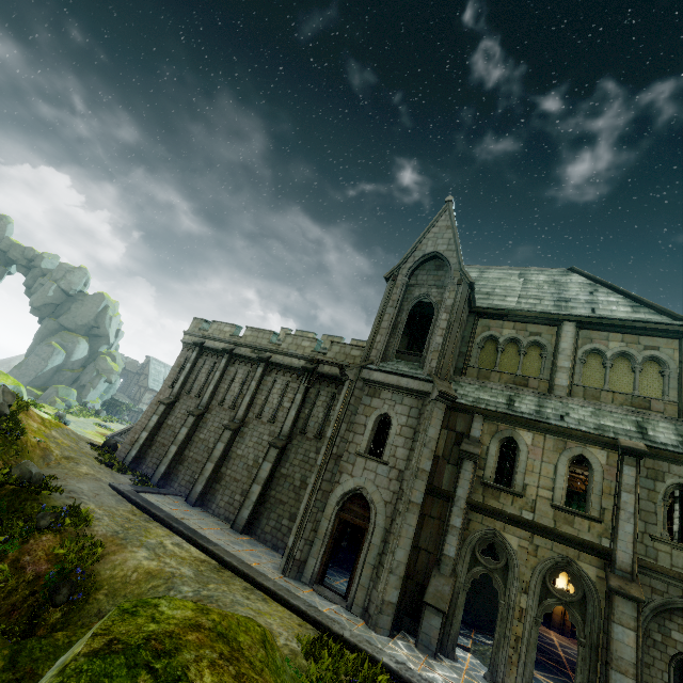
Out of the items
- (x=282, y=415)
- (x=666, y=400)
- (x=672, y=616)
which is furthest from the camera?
(x=282, y=415)

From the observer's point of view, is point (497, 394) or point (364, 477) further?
point (497, 394)

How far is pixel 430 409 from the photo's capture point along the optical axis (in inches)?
544

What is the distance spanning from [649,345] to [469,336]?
7045 millimetres

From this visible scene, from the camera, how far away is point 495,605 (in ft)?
47.6

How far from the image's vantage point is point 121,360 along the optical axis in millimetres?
61406

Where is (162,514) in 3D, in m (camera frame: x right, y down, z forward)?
(-7.51, 7.28, 14.34)

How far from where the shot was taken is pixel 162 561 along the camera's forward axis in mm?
10969

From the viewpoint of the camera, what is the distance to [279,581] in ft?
40.8

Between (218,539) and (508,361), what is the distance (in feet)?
88.9

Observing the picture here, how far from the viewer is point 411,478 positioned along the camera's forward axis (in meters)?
12.9

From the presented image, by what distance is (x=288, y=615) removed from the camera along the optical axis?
1041 centimetres

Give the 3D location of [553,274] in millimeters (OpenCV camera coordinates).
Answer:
(12784, -4025, 20609)

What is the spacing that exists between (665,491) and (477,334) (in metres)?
8.85

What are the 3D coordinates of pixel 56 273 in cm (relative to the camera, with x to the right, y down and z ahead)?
(-4702, -1116, 5625)

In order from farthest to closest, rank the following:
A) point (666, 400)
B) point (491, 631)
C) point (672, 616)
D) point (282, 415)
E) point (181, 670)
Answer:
point (282, 415) → point (491, 631) → point (666, 400) → point (672, 616) → point (181, 670)

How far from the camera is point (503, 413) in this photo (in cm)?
1364

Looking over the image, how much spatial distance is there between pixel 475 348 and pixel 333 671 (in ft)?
44.4

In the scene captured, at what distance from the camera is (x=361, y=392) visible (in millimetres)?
15617

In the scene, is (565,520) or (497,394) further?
(497,394)

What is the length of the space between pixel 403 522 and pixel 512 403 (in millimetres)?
6511

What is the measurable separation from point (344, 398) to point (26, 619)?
1141 centimetres

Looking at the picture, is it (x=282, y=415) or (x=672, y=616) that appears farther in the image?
(x=282, y=415)
